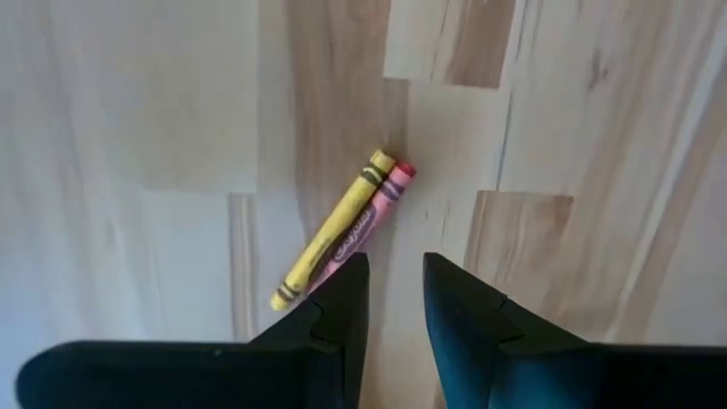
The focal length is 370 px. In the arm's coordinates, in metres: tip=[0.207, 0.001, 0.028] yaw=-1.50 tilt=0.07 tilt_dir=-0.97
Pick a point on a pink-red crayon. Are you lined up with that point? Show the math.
Pink-red crayon: pixel (386, 199)
Going straight down, the gripper lands at: (384, 223)
Error right in the image: about 0.001 m
Error up in the image: about 0.011 m
Image right, in the arm's axes = (cos(yaw), sin(yaw)) = (cos(-1.50), sin(-1.50)) = (0.071, -0.997)
Image up, in the arm's axes = (-sin(yaw), cos(yaw)) = (0.997, 0.071)
Move = error right * image right + error up * image up = 0.001 * (0.071, -0.997) + 0.011 * (0.997, 0.071) = (0.011, 0.000) m
Target = tip + move = (0.207, 0.001) + (0.011, 0.000) = (0.218, 0.001) m
Length of the move = sqrt(0.011^2 + 0.000^2) = 0.011 m
Lined up (within 0.02 m)? 0.011 < 0.02, so yes
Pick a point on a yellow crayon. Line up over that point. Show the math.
Yellow crayon: pixel (333, 231)
Going straight down, the gripper lands at: (384, 223)
Error right in the image: about -0.020 m
Error up in the image: about -0.002 m
Image right, in the arm's axes = (cos(yaw), sin(yaw)) = (cos(-1.50), sin(-1.50)) = (0.071, -0.997)
Image up, in the arm's axes = (-sin(yaw), cos(yaw)) = (0.997, 0.071)
Move = error right * image right + error up * image up = -0.020 * (0.071, -0.997) + (-0.002) * (0.997, 0.071) = (-0.003, 0.020) m
Target = tip + move = (0.207, 0.001) + (-0.003, 0.020) = (0.204, 0.021) m
Length of the move = sqrt((-0.003)^2 + 0.020^2) = 0.02022 m
Lined up before moving (within 0.02 m)? 0.02022 >= 0.02, so no
